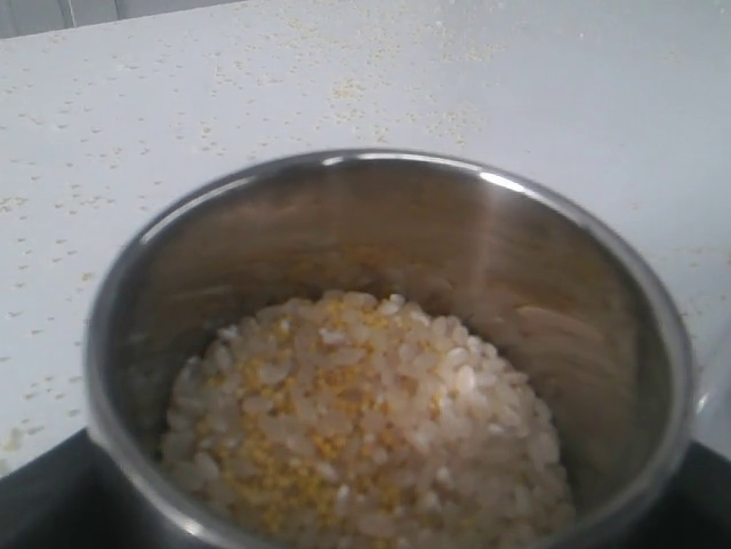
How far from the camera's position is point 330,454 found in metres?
0.080

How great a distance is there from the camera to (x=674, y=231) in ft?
0.712

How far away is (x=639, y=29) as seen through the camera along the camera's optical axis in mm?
391

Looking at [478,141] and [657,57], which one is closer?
[478,141]

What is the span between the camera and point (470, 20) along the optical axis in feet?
1.270

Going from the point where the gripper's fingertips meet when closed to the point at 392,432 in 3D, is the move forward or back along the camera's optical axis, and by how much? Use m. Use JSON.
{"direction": "back", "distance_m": 0.033}

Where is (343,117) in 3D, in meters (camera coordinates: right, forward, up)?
(-0.010, 0.269, 0.063)

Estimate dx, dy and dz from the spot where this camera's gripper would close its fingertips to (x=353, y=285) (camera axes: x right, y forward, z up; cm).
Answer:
(-0.4, 0.0, 2.4)

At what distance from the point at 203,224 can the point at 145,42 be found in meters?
0.264

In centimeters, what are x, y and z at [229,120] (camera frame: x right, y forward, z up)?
(-6.2, 25.8, 5.9)

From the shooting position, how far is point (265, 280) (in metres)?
0.114

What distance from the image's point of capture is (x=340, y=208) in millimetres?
110

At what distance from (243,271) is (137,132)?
0.163 metres

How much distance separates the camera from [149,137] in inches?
9.50

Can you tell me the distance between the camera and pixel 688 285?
194mm

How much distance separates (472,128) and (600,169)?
6.0cm

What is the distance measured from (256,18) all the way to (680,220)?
274 mm

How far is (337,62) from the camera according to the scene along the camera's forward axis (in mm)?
318

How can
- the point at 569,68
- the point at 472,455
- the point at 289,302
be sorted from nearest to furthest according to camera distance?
the point at 472,455, the point at 289,302, the point at 569,68

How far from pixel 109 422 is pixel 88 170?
179mm

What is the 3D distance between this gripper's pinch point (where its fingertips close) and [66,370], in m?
0.085

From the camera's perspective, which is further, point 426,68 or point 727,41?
point 727,41

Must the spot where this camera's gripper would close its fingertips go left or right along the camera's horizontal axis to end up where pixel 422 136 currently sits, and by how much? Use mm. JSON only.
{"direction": "right", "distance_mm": 25}

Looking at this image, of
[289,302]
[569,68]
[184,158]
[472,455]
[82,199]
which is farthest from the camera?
[569,68]

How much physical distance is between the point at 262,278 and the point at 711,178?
8.75 inches

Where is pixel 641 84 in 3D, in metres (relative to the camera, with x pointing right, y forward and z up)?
(0.157, 0.323, 0.094)
